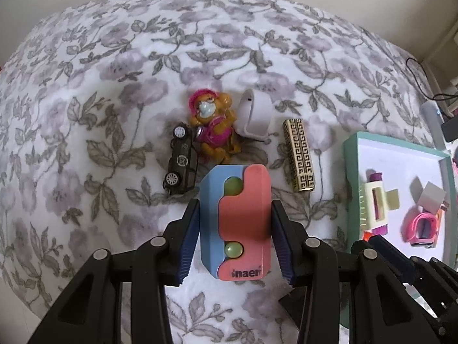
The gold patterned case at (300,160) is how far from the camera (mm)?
196
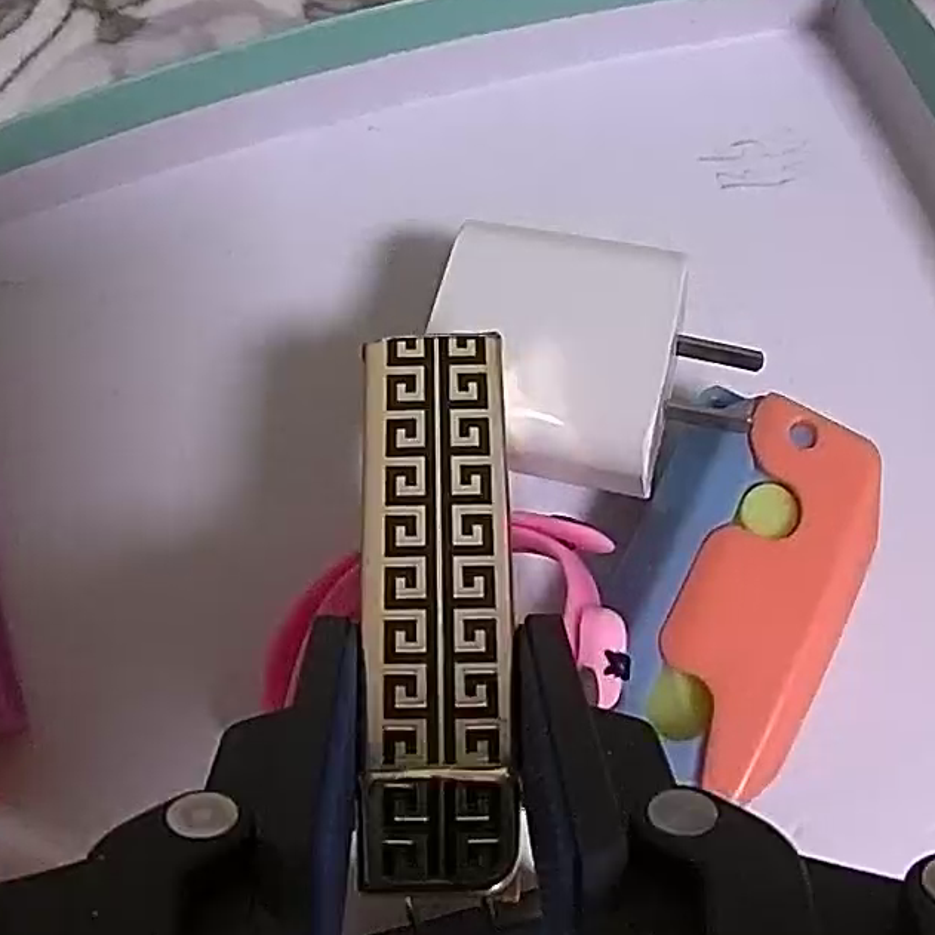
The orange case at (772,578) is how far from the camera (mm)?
144
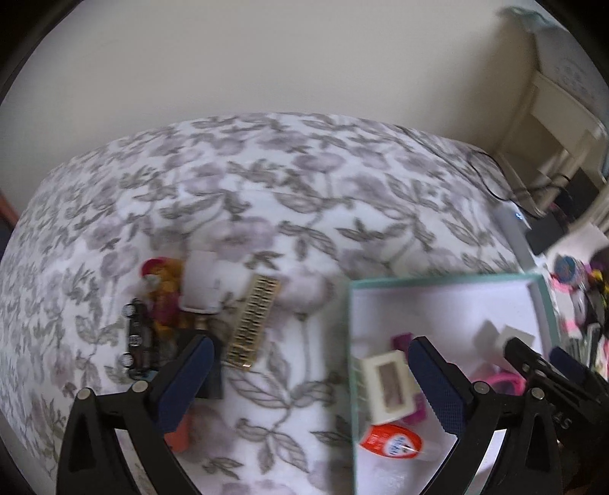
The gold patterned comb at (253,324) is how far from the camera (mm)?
178
